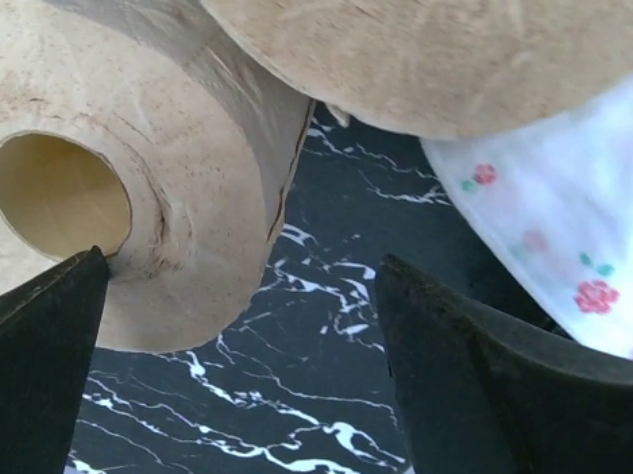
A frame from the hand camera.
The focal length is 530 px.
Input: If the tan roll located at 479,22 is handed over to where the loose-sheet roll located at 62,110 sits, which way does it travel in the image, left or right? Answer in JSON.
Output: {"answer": "left"}
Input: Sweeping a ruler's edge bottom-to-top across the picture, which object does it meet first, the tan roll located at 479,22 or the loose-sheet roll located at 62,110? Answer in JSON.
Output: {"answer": "the loose-sheet roll"}
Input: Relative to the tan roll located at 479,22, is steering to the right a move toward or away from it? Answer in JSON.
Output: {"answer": "toward"}
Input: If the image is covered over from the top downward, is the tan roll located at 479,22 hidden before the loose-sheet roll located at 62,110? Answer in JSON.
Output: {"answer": "yes"}
